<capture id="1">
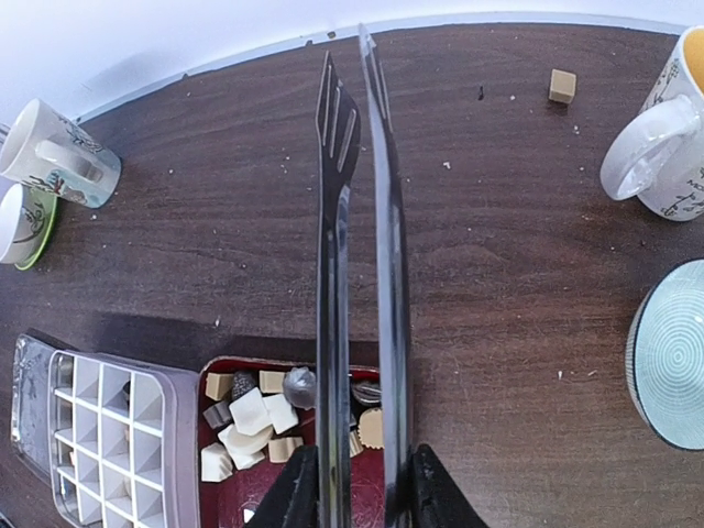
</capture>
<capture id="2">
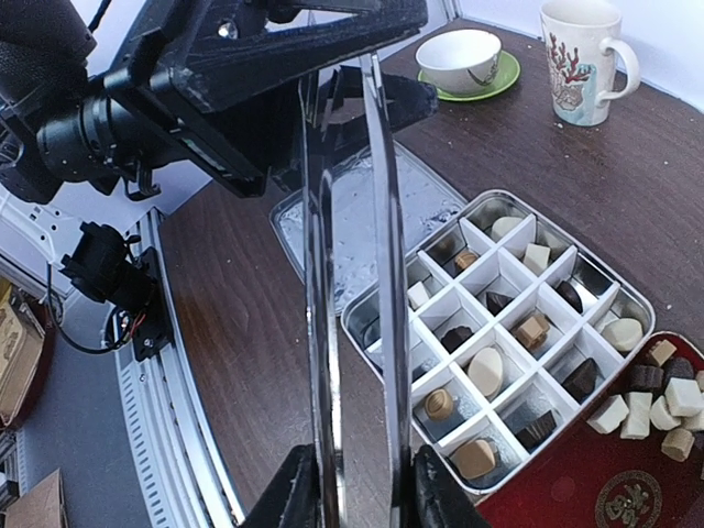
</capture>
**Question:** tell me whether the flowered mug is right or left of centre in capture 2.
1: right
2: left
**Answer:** 1

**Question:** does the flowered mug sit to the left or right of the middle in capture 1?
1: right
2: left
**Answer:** 2

